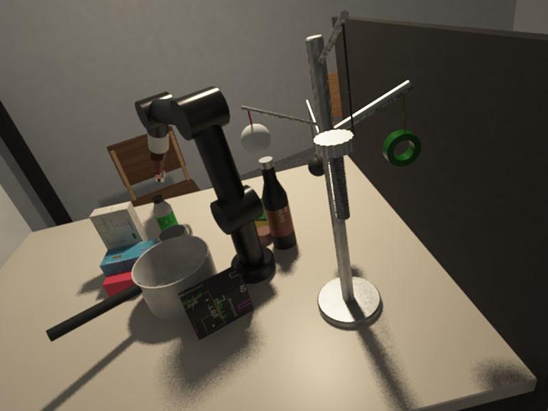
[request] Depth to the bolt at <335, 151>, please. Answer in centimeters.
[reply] The distance from the camera to the bolt at <335, 151> is 32.8 centimeters.
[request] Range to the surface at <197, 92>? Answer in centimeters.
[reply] The surface at <197, 92> sits 63.8 centimeters from the camera.
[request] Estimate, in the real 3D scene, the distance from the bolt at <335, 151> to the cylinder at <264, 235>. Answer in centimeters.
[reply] Measured in 3D, the distance from the bolt at <335, 151> to the cylinder at <264, 235> is 57.6 centimeters.
